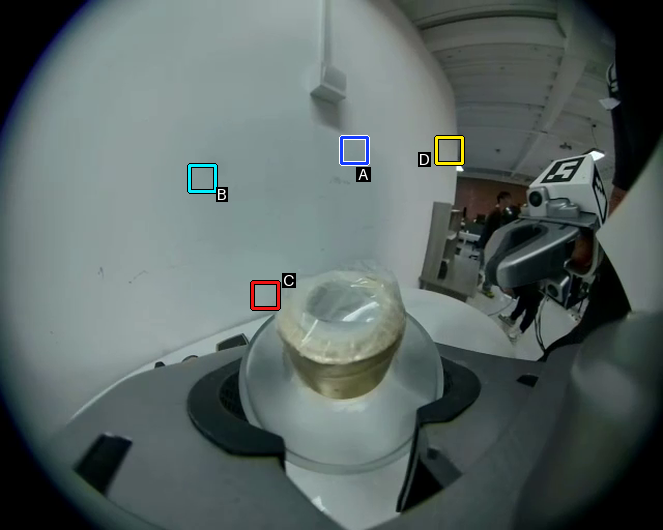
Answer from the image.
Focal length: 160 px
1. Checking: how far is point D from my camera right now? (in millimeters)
1092
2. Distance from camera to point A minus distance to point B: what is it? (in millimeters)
200
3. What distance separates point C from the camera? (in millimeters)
367
